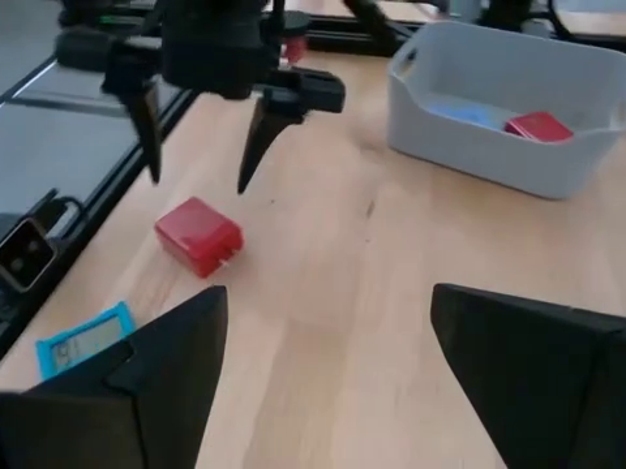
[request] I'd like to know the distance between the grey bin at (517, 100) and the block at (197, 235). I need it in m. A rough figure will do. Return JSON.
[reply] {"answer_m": 0.37}
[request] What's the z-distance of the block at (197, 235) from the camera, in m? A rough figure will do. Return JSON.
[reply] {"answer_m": 0.33}
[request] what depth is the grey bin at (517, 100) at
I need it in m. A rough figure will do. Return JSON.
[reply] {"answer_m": 0.47}
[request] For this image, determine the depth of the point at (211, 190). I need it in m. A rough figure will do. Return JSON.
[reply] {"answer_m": 0.40}
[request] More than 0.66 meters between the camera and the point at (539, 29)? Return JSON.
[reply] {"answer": false}
